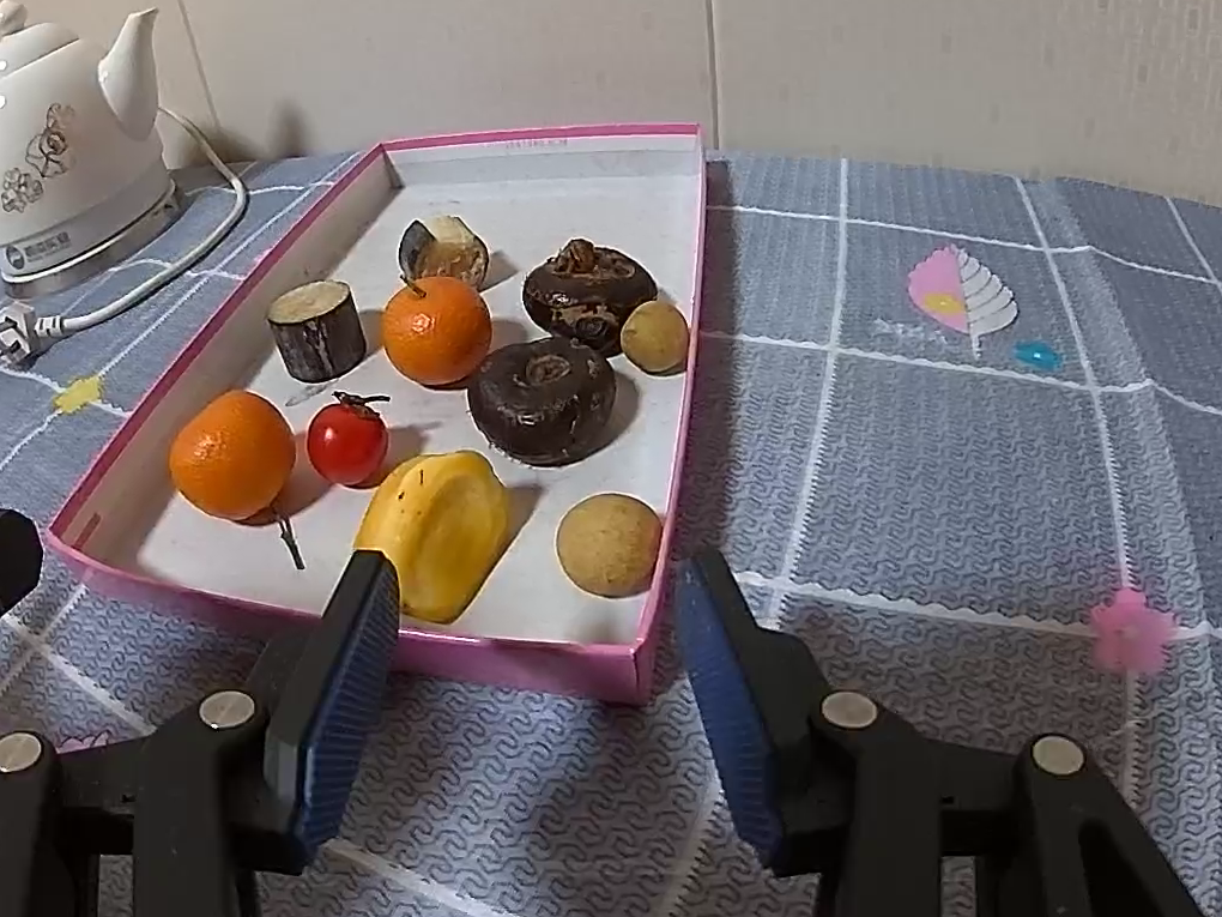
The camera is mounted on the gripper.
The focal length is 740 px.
<question>If I push the small red tomato near (348, 434) from its left side, will it move away from the centre or toward the centre of the photo?</question>
<answer>toward the centre</answer>
<question>If the tan round fruit near (608, 537) is pushed straight away from the small red tomato near (348, 434), which way does the tan round fruit near (608, 537) slide in the image, right or left?</question>
<answer>right</answer>
